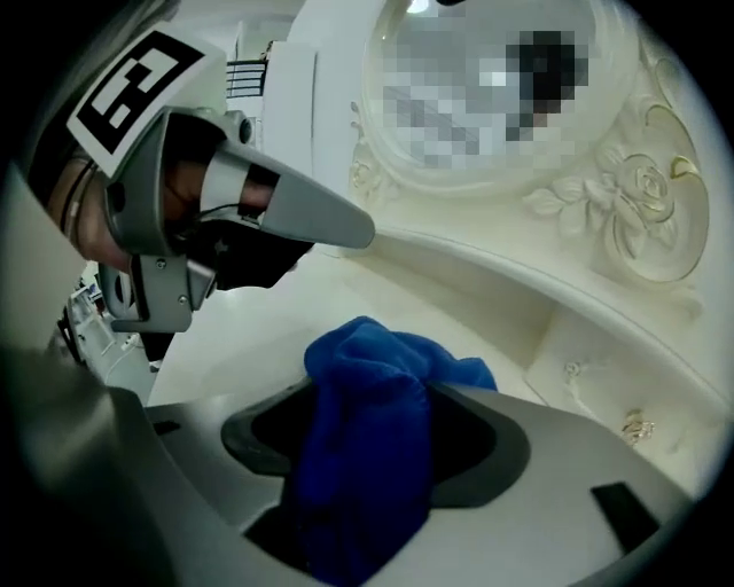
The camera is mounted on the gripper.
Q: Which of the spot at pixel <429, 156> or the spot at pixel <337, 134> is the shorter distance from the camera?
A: the spot at pixel <429, 156>
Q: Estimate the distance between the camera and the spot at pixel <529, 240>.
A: approx. 171 millimeters
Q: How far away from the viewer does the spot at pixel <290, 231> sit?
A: approx. 79 millimeters
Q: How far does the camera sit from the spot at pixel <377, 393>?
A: approx. 76 millimeters
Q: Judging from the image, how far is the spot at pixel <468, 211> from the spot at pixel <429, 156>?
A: approx. 130 millimeters
